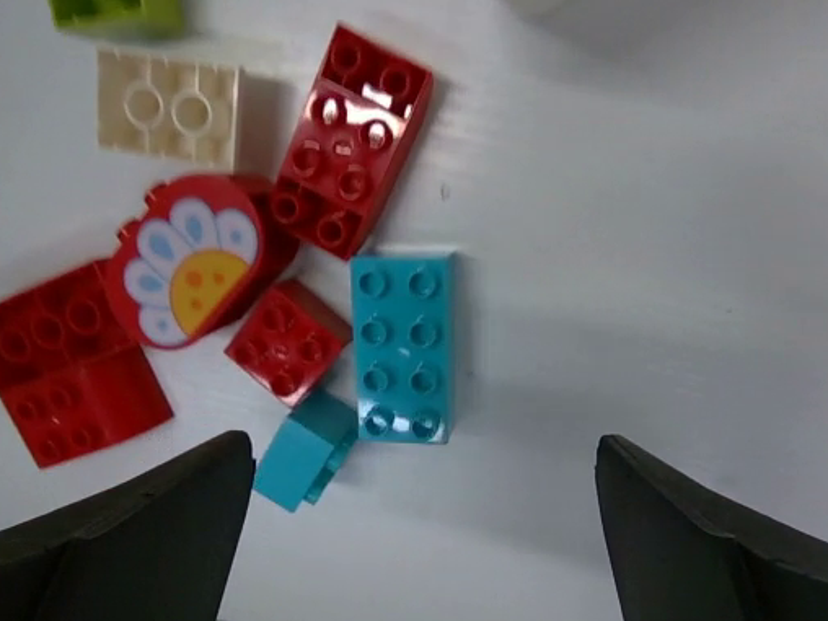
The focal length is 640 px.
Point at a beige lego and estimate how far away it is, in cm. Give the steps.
Position in the image: (162, 106)
Edges: (160, 154), (174, 59)
Size in the image = √((174 - 160)² + (154 - 59)²) = 96 px
Physical size ≈ 2.9 cm
Distance from the camera = focal length × physical size / size in the image = 640 × 2.9 / 96 = 19.3 cm
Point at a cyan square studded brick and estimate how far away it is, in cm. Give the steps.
Position in the image: (401, 294)
Edges: (402, 258), (402, 440)
Size in the image = 440 - 258 = 182 px
Physical size ≈ 6.1 cm
Distance from the camera = focal length × physical size / size in the image = 640 × 6.1 / 182 = 21.5 cm
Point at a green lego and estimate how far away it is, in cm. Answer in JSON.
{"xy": [114, 8], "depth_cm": 19.2}
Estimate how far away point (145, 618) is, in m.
0.099
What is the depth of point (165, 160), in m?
0.222
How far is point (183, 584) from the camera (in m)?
0.112
